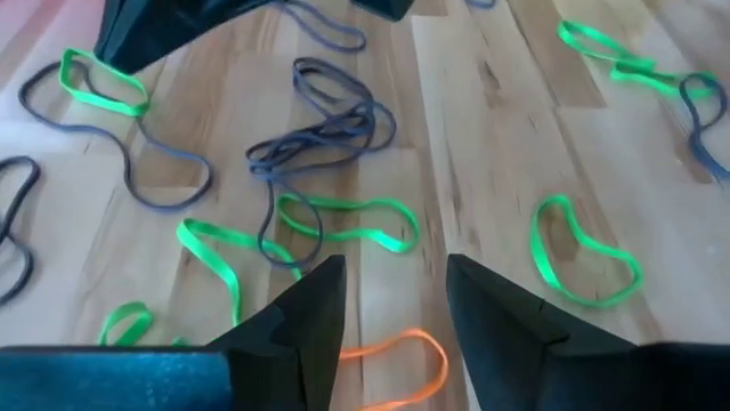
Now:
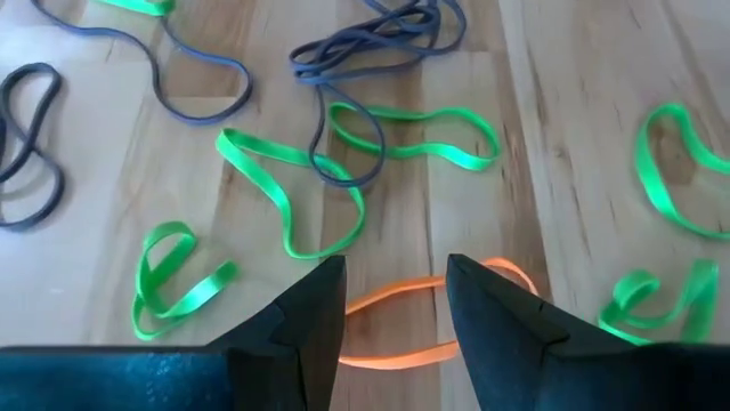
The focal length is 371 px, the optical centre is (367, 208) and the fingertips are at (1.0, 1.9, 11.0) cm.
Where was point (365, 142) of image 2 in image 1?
[308, 228]
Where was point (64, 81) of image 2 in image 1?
[42, 172]
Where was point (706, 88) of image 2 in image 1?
[587, 181]
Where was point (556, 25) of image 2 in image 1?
[470, 127]
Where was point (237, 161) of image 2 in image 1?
[193, 246]
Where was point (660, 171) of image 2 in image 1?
[551, 250]
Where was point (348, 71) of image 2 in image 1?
[296, 167]
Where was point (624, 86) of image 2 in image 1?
[523, 179]
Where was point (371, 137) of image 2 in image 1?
[312, 224]
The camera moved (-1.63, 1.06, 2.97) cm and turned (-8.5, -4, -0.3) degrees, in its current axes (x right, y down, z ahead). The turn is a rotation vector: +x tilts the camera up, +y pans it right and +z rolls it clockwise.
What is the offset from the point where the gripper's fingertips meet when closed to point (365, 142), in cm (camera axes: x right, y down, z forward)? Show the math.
Match in image 1: (308, 228)
Lens distortion: small
Corrected for the turn = (308, 228) rotated by (8.5, 4, 0.3) degrees = (334, 173)
Parallax in x = 334 - 365 = -31 px
Pixels from centre = 334 - 367 = -33 px
Depth = (focal length * move right - pixels from centre * move ahead) / parallax = (371 * (-1.63) - (-33) * 2.97) / (-31) = (-604.73 - (-98.01)) / (-31) = -506.72 / (-31) = 16.3 cm
Right of the camera = (x - centre x) * depth / focal length = (365 - 367) * 16.3 / 371 = -0.1 cm
Down from the camera = (y - centre y) * depth / focal length = (142 - 208) * 16.3 / 371 = -2.9 cm
From the fingertips = (right, down, depth) - fingertips = (-0.1, -2.9, 16.3) - (1.0, 1.9, 11.0) = (-1.1, -4.8, 5.3) cm
Between the fingers? no
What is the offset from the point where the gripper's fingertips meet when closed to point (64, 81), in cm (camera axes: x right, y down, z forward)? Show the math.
Match in image 1: (42, 172)
Lens distortion: small
Corrected for the turn = (42, 172) rotated by (8.5, 4, 0.3) degrees = (78, 117)
Parallax in y = 117 - 81 = 36 px
Pixels from centre = 117 - 208 = -91 px
Depth = (focal length * move down - pixels from centre * move ahead) / parallax = (371 * 1.06 - (-91) * 2.97) / 36 = (393.26 - (-270.27)) / 36 = 663.53 / 36 = 18.4 cm
Right of the camera ≈ -15.3 cm
Down from the camera ≈ -6.4 cm
From the fingertips = (right, down, depth) - fingertips = (-15.3, -6.4, 18.4) - (1.0, 1.9, 11.0) = (-16.3, -8.3, 7.4) cm
Between the fingers? no
